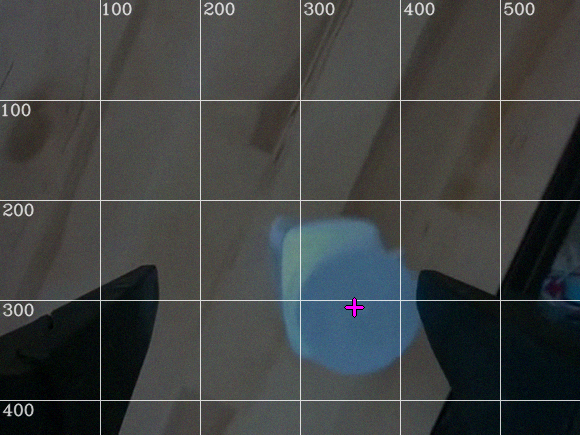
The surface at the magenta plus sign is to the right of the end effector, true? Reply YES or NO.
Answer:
YES
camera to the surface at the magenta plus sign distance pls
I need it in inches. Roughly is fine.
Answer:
Roughly 5 inches.
